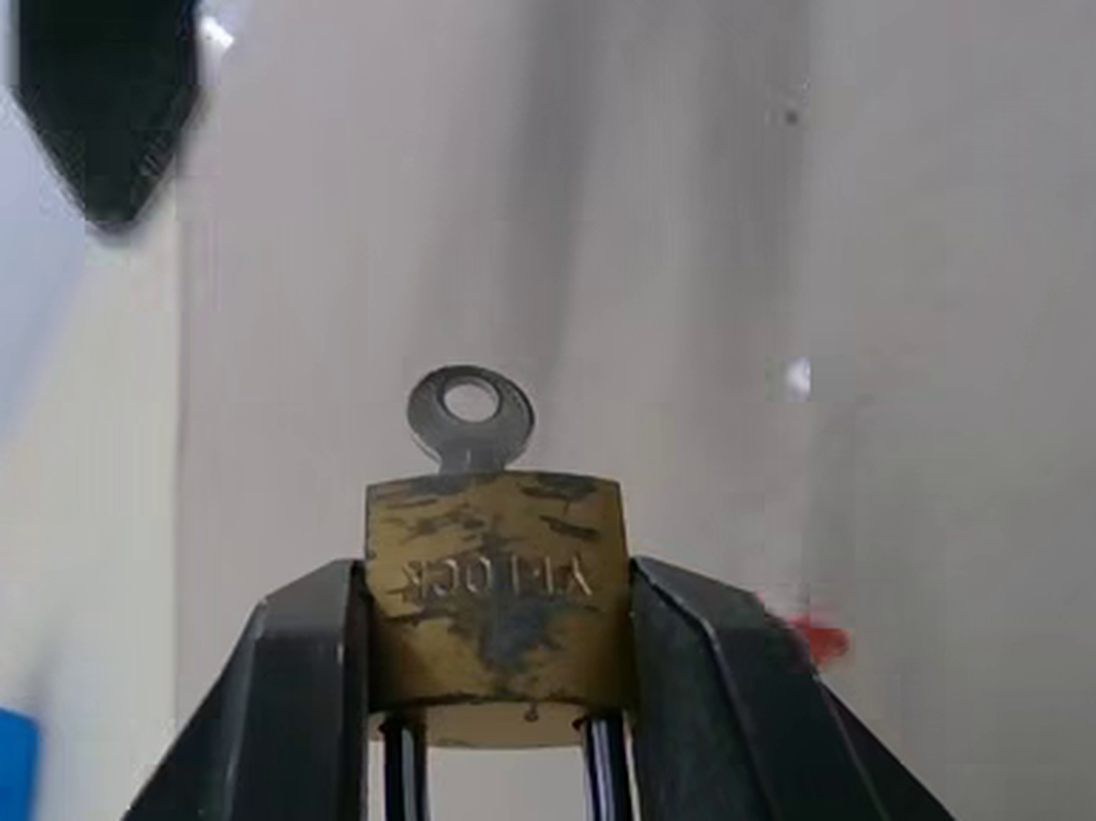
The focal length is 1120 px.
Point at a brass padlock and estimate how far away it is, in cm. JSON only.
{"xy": [499, 621], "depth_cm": 9.0}
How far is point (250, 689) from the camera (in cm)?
7.3
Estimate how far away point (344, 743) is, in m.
0.069
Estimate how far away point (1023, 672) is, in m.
0.132
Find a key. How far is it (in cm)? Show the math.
Pixel: (463, 420)
Opposite edges: (409, 420), (533, 420)
Size in the image = 533 - 409 = 124 px
True size ≈ 1.2 cm
Distance from the camera = focal length · true size / size in the image = 1120 · 1.2 / 124 = 10.8 cm
